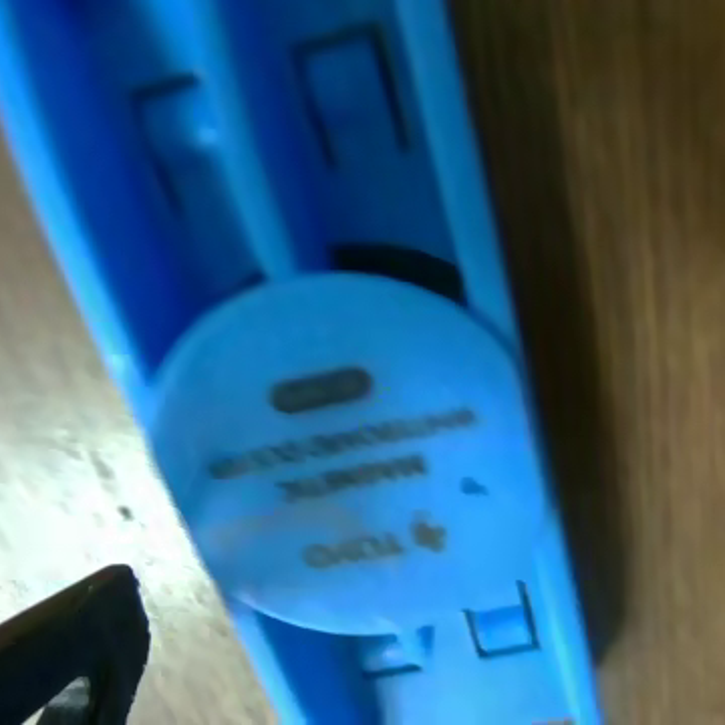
Horizontally speaking, is the round label located at (351,468) right of the tool tip? Answer yes or no.
Answer: no
